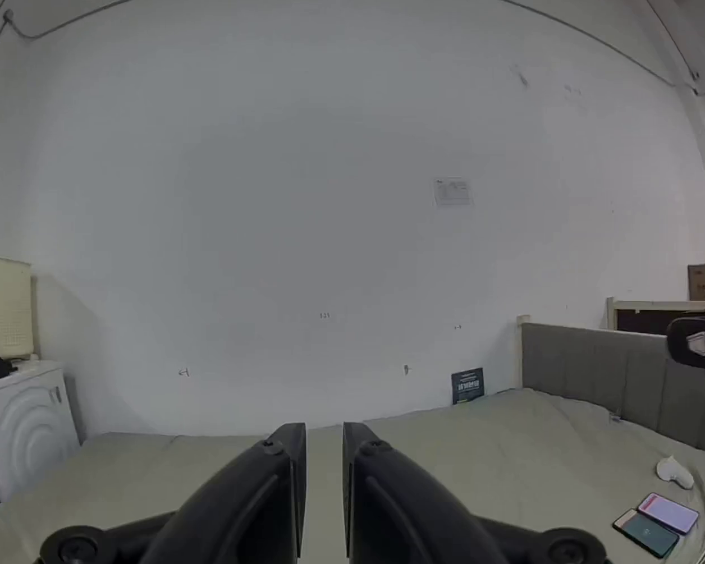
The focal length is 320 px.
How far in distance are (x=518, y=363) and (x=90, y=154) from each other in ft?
7.964

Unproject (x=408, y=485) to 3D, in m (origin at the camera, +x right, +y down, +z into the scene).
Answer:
(0.014, 0.048, 0.066)

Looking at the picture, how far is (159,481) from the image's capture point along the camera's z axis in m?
0.738

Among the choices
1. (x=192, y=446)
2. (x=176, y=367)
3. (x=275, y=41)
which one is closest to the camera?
(x=192, y=446)

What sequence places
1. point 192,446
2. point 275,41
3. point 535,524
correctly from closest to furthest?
point 535,524 → point 192,446 → point 275,41

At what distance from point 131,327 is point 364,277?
3.514 feet

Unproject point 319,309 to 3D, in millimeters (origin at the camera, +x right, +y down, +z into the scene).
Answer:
(-137, 116, 1331)

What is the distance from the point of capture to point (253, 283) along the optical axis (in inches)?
50.88

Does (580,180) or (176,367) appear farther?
(580,180)

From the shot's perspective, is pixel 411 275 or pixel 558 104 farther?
pixel 558 104

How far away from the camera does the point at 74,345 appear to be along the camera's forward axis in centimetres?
111.5

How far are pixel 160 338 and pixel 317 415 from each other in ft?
2.508

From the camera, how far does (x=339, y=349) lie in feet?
4.373

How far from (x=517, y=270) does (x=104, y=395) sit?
211.9cm

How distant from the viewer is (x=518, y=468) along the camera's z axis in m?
0.716

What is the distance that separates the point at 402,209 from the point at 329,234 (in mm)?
361

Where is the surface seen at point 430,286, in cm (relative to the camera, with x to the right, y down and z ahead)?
(35.6, 2.0, 142.4)

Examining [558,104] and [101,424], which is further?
[558,104]

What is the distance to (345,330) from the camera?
52.89 inches

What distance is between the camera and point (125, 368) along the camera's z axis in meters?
1.163

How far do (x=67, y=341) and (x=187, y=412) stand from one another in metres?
0.718

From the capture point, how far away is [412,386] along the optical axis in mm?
1376

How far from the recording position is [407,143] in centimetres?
145.2
